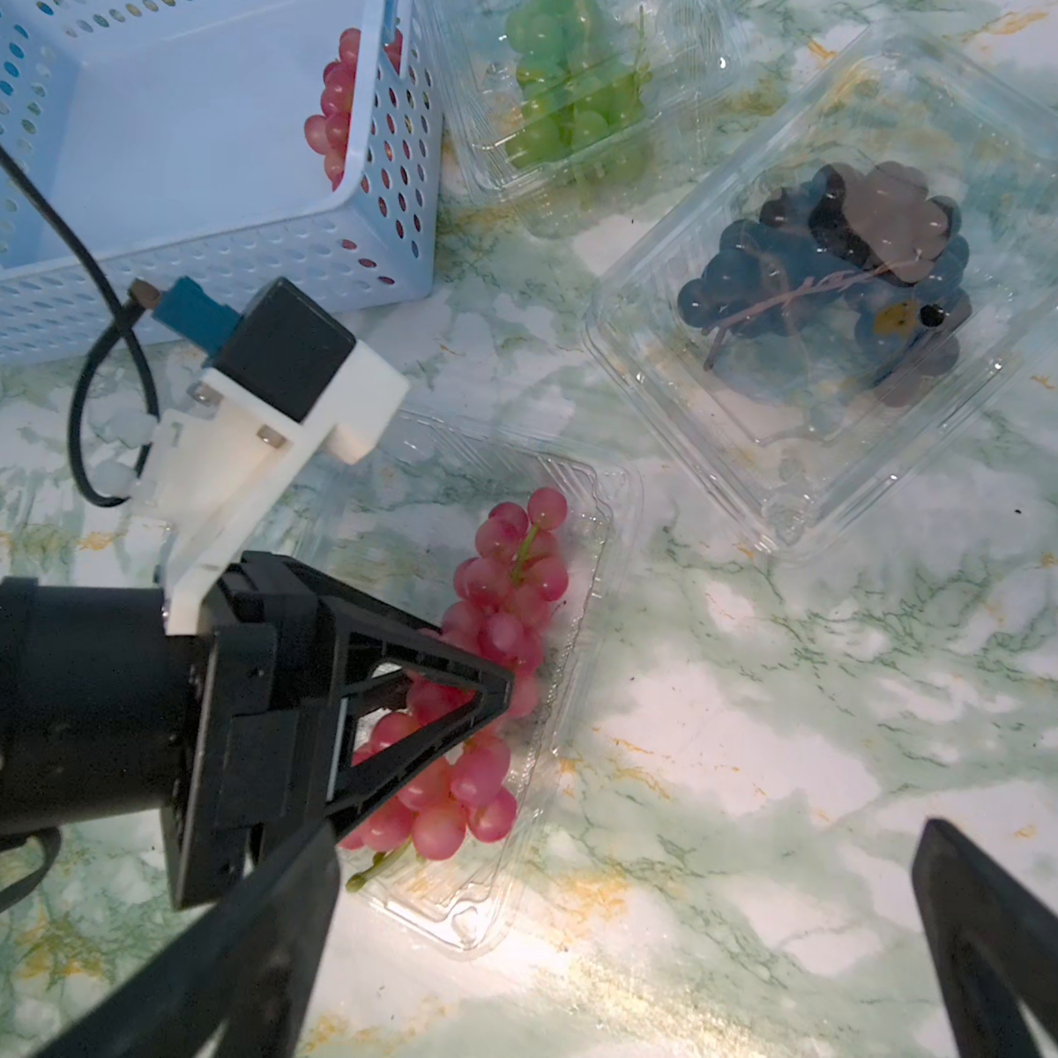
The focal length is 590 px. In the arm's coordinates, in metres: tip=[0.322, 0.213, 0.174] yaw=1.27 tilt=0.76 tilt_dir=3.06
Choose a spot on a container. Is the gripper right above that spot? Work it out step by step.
Container: at (815, 387)
Spot straight below the gripper: (689, 760)
Offset right in the image ≈ 0.062 m
Offset up in the image ≈ 0.152 m
Image right, in the arm's axes = (cos(yaw), sin(yaw)) = (cos(1.27), sin(1.27)) = (0.296, 0.955)
Image up, in the arm's axes = (-sin(yaw), cos(yaw)) = (-0.955, 0.296)
Move = offset right · image right + offset up · image up = 0.062 · (0.296, 0.955) + 0.152 · (-0.955, 0.296) = (-0.127, 0.104) m
Goal = tip + move = (0.322, 0.213) + (-0.127, 0.104) = (0.195, 0.317) m
Distance to move = √((-0.127)² + 0.104²) = 0.164 m
Lined up (within 0.02 m)? 0.164 ≥ 0.02, so no
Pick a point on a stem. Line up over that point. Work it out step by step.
Stem: at (385, 857)
Spot straight below the gripper: (689, 760)
Offset right in the image ≈ -0.134 m
Offset up in the image ≈ -0.041 m
Image right, in the arm's axes = (cos(yaw), sin(yaw)) = (cos(1.27), sin(1.27)) = (0.296, 0.955)
Image up, in the arm's axes = (-sin(yaw), cos(yaw)) = (-0.955, 0.296)
Move = offset right · image right + offset up · image up = -0.134 · (0.296, 0.955) + (-0.041) · (-0.955, 0.296) = (-0.001, -0.140) m
Goal = tip + move = (0.322, 0.213) + (-0.001, -0.140) = (0.321, 0.073) m
Distance to move = √((-0.001)² + (-0.140)²) = 0.140 m
Lined up to begin with (within 0.02 m)? 0.140 ≥ 0.02, so no
